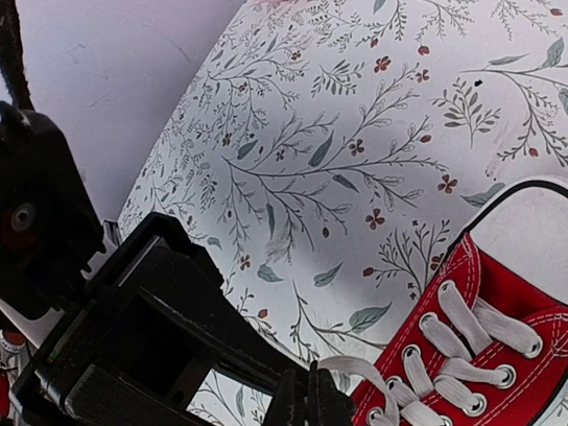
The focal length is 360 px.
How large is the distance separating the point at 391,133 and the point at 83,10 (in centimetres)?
56.7

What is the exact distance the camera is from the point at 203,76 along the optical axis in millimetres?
546

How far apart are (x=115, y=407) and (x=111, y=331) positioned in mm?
25

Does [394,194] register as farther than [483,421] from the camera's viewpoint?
Yes

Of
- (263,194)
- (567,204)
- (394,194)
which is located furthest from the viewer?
(263,194)

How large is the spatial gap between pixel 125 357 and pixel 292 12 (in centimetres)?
43.8

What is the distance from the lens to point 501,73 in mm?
192

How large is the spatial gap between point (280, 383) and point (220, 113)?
0.410 m

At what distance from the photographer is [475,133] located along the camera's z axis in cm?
19.7

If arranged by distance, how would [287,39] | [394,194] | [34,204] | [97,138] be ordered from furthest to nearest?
1. [97,138]
2. [287,39]
3. [394,194]
4. [34,204]

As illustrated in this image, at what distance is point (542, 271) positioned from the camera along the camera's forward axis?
11.4cm

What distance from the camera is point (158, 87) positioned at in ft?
2.044

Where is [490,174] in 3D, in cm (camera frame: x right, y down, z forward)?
(12.0, -2.2, 18.4)

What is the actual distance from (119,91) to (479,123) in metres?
0.605

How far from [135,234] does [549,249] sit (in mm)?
167

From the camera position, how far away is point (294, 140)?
319 mm

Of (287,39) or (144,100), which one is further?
(144,100)

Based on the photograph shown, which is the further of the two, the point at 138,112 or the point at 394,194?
the point at 138,112

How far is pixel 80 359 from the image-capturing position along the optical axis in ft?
0.316

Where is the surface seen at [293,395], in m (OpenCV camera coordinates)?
(0.002, 0.044, 0.078)

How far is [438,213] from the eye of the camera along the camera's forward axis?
0.202m

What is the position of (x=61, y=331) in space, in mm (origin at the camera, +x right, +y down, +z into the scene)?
(-82, 44, 108)

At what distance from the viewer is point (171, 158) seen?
517 mm
